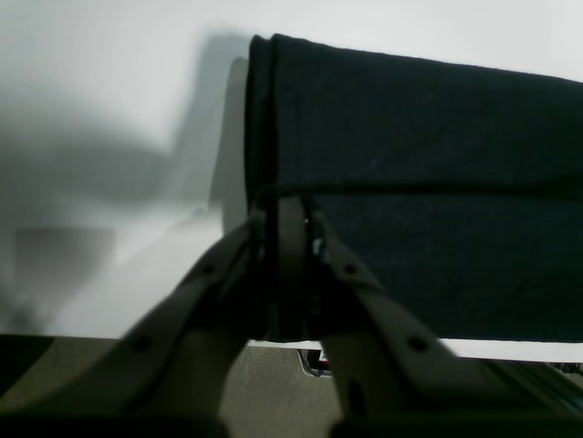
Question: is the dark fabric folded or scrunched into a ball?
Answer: it's folded and lying fairly flat.

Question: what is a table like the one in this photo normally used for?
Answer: it's used for putting things on or working at.

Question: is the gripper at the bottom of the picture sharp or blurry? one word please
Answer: blurry

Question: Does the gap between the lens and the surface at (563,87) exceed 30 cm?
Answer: Nope.

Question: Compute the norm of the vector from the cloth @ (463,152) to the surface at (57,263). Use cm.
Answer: Looks like 24.2 cm.

